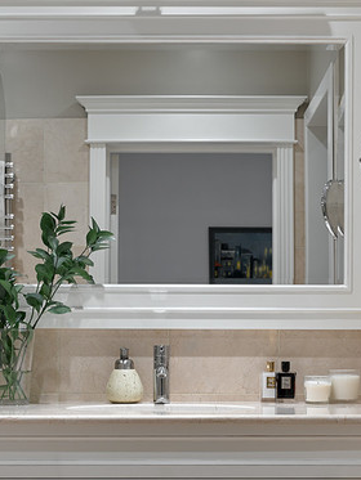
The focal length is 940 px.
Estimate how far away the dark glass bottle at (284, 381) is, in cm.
269.9
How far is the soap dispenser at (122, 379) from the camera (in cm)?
267.4
